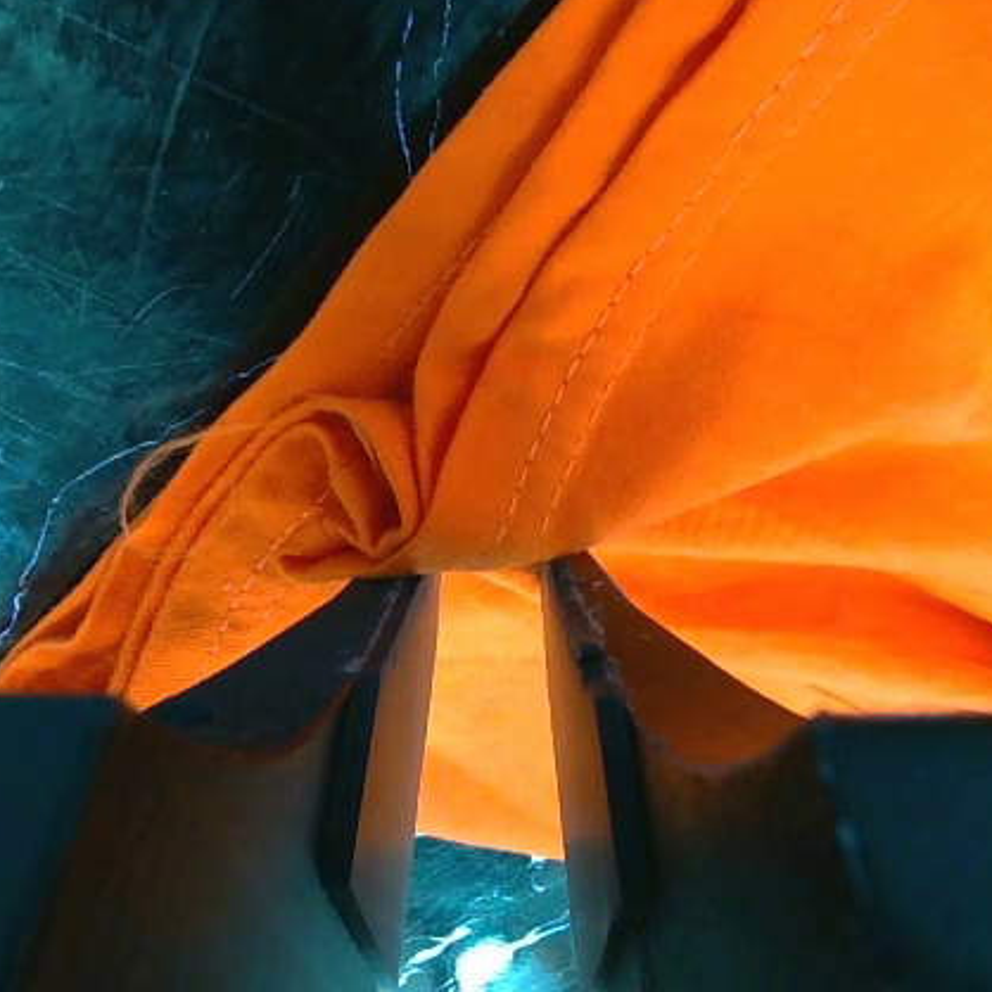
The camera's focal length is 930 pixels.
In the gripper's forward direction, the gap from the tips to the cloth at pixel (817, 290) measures 0.015 m.
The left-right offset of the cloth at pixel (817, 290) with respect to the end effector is 0.046 m to the right.
